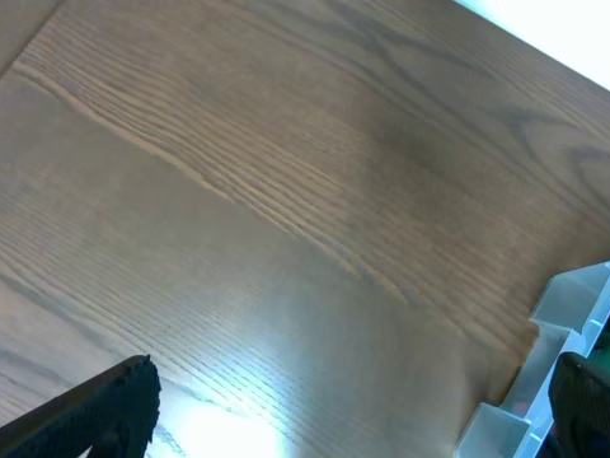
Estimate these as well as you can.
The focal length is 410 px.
Tell me if the spot at pixel (304, 262) is nearer to the camera than 100 centimetres.
A: No
B: Yes
B
depth from camera for the spot at pixel (600, 347)
A: 19.4 centimetres
B: 39.0 centimetres
C: 9.7 centimetres
B
Looking at this photo, what's the depth of the spot at pixel (421, 230)?
A: 149.2 centimetres
B: 45.2 centimetres
C: 82.1 centimetres
B
closest to cam between the spot at pixel (535, 48) and the spot at pixel (568, 406)?
A: the spot at pixel (568, 406)
B: the spot at pixel (535, 48)
A
what depth is the spot at pixel (376, 235) at
A: 24.1 centimetres
B: 45.3 centimetres
B
